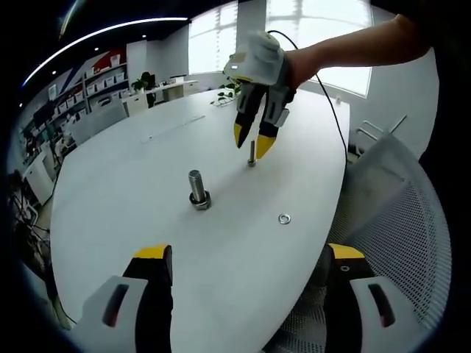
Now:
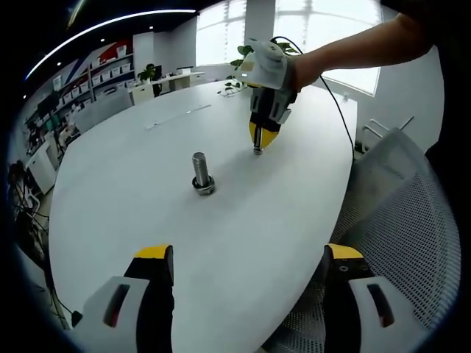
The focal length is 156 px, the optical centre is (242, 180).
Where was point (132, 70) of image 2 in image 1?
[125, 80]
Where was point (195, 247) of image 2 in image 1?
[195, 260]
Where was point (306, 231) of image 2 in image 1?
[300, 241]
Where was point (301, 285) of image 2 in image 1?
[297, 292]
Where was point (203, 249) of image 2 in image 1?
[203, 262]
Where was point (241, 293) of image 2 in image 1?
[240, 301]
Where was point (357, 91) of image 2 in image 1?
[349, 93]
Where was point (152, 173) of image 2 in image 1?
[150, 188]
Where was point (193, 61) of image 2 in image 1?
[186, 69]
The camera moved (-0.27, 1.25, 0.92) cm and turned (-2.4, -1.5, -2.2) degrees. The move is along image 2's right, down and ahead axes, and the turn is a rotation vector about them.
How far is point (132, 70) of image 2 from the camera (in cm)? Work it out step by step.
In image 1: (125, 80)
Lens distortion: too large to triangulate
Depth ≈ 261.9 cm
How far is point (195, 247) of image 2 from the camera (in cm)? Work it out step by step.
In image 1: (195, 260)
Lens distortion: too large to triangulate
Depth ≈ 17.6 cm
